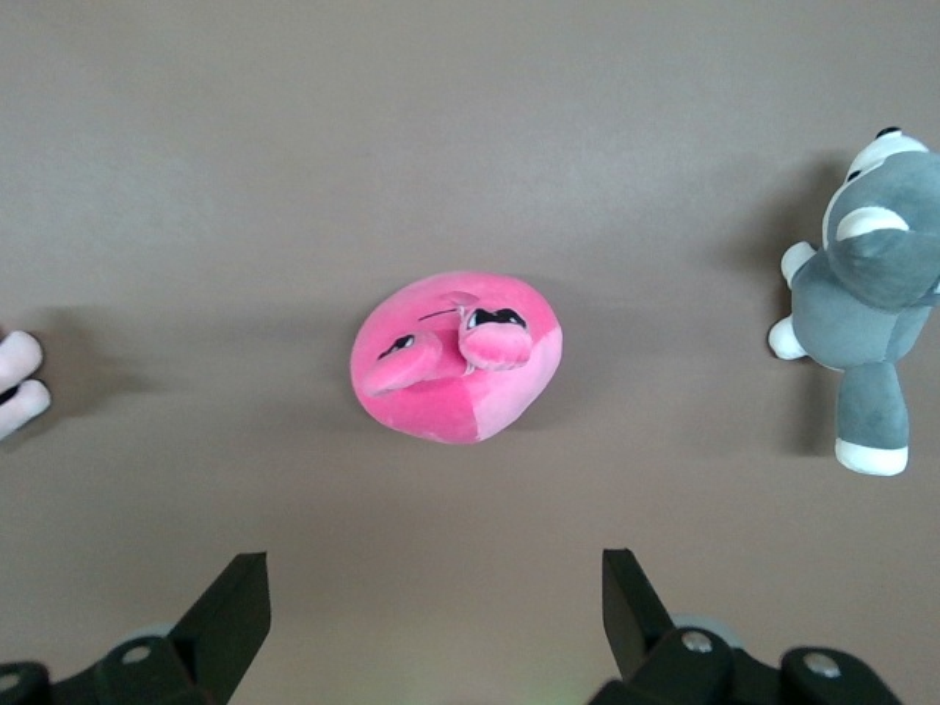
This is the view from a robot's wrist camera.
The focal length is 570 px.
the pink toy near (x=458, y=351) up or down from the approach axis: Up.
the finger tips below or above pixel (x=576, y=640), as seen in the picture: Above.
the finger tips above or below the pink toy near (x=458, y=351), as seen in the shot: Below.
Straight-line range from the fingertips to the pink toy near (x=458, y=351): 25.9 cm.
